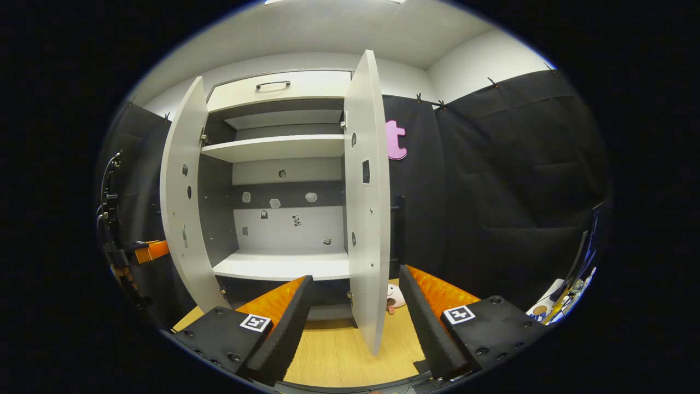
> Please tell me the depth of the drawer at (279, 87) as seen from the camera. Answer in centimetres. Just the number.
38.2
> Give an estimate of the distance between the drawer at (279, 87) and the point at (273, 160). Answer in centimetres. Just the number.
34.6
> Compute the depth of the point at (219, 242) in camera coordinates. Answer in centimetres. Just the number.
47.0
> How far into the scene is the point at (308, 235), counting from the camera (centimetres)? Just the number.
71.2
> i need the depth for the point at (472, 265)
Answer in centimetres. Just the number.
75.4
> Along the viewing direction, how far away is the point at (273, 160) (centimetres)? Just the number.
65.0
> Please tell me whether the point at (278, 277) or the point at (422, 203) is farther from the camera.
point at (422, 203)
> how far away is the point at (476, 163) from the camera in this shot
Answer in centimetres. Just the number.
76.4
